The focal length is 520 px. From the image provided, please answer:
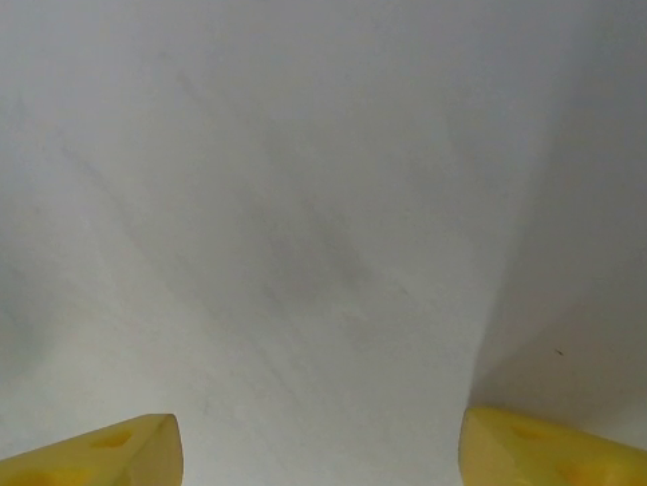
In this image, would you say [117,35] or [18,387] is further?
[18,387]

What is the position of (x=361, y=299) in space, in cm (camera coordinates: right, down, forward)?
(0.7, 1.0, 9.7)

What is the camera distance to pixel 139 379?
132mm

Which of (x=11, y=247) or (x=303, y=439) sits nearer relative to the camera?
(x=303, y=439)

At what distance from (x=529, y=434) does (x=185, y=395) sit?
80mm

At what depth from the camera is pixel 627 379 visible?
8.0 cm

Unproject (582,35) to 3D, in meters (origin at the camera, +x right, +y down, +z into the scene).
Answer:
(0.035, -0.028, 0.070)

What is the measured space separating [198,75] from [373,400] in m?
0.071

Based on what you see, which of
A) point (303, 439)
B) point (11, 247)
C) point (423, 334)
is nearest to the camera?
point (423, 334)

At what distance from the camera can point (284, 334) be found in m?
0.107

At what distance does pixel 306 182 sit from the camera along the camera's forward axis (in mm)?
95

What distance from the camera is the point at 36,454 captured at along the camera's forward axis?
74 millimetres

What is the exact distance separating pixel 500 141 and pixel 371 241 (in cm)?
2.7

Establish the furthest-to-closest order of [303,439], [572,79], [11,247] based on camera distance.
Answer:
[11,247]
[303,439]
[572,79]

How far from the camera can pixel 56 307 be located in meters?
0.140

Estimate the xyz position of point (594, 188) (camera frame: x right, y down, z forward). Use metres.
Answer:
(0.038, -0.008, 0.074)

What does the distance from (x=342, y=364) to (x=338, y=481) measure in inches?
1.14

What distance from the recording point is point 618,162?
7.2cm

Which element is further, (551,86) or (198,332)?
(198,332)

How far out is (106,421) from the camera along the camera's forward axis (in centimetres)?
14.4

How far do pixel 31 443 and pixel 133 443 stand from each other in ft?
0.382

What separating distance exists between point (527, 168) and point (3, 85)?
0.120m

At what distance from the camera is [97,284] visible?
129 millimetres
